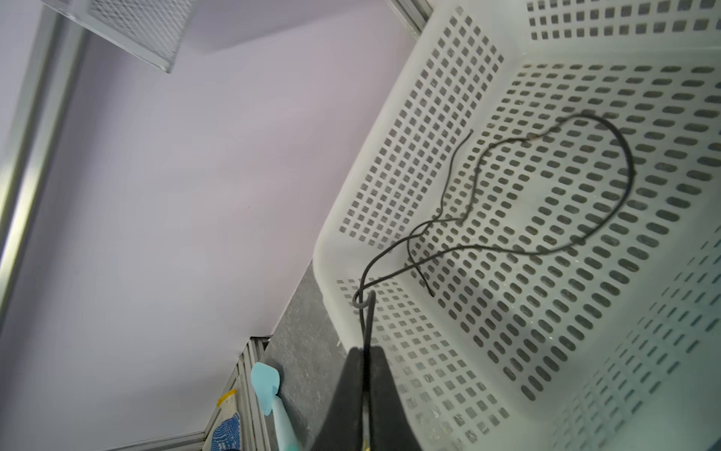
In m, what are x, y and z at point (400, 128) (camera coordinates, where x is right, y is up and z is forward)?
(0.039, 0.089, 0.273)

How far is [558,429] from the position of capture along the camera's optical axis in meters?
0.156

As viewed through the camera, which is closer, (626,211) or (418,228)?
(626,211)

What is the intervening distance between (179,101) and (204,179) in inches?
4.27

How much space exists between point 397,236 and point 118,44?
0.301 meters

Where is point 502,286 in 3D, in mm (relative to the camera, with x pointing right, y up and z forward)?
(125, -59, 230)

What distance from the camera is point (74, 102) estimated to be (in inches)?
12.00

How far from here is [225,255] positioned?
47.8 centimetres

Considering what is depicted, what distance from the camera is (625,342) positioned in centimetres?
15.1

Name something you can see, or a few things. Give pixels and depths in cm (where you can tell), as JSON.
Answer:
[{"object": "thin black cable", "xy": [487, 246]}, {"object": "light blue spatula", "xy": [269, 394], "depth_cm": 46.0}]

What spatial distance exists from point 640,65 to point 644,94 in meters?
0.026

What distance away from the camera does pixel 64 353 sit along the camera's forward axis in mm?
416

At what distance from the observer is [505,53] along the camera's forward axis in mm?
275

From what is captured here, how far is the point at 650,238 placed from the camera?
171 millimetres

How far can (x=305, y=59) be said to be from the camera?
1.345 ft

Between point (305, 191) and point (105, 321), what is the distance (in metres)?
0.392

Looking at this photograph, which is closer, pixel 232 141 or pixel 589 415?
pixel 589 415

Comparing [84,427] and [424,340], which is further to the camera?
[84,427]
